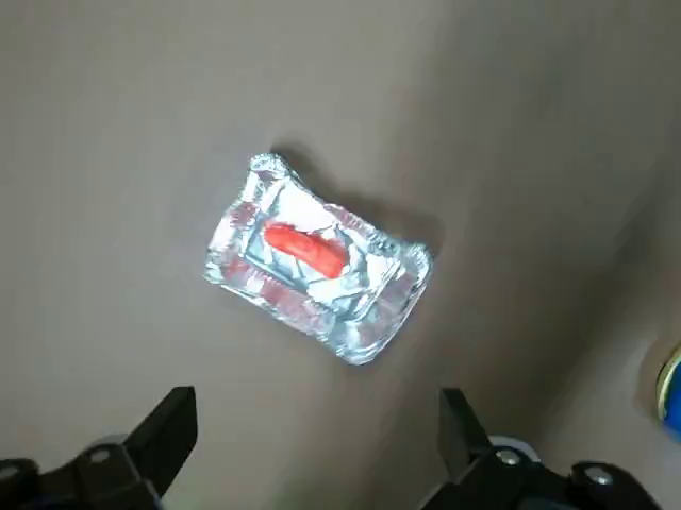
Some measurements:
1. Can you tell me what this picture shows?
A red, sausage-shaped item sits in a crumpled foil tray on a plain grayish-brown surface, with two black gripper fingers at the bottom and part of a blue object with a gold-colored rim at the right edge.
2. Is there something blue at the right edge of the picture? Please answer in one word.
Yes
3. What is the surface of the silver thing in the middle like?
It is shiny and crinkled, with many uneven creases.
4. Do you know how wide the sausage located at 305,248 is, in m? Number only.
0.033
